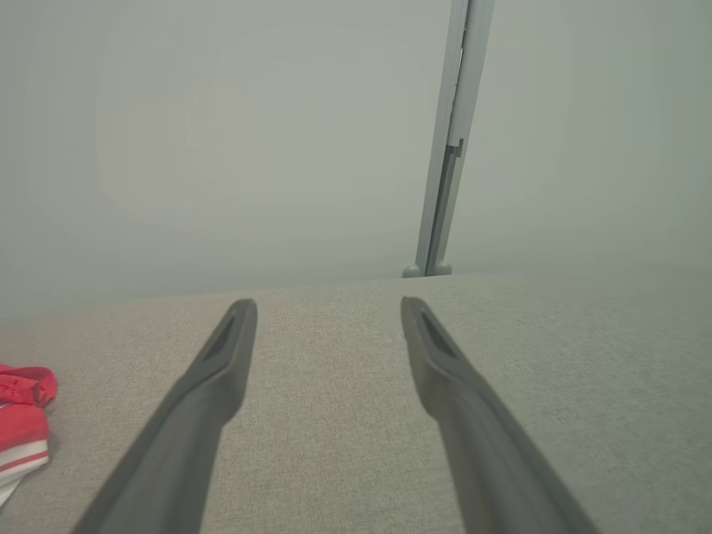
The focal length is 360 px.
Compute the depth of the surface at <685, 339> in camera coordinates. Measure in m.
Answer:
0.383
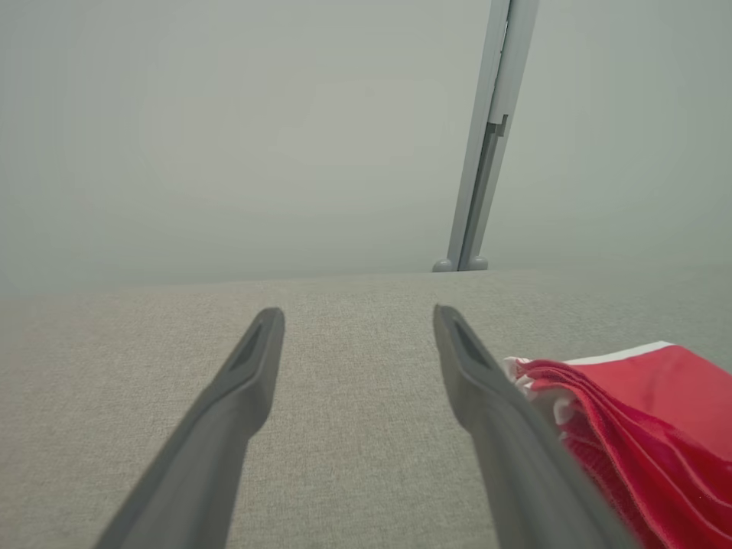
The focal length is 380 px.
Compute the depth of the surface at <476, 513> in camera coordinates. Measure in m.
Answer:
0.180
